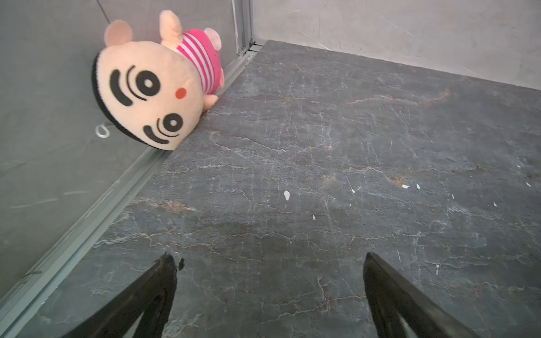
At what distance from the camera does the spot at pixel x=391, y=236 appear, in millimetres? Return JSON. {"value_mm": 177}
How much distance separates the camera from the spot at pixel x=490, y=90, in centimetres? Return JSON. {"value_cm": 31.0}
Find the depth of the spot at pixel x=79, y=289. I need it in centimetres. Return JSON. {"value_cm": 15.4}
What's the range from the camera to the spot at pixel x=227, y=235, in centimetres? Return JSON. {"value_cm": 17.8}
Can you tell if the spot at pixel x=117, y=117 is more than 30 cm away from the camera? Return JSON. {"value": false}
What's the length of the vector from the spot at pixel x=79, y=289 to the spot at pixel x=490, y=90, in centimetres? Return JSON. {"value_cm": 58.0}
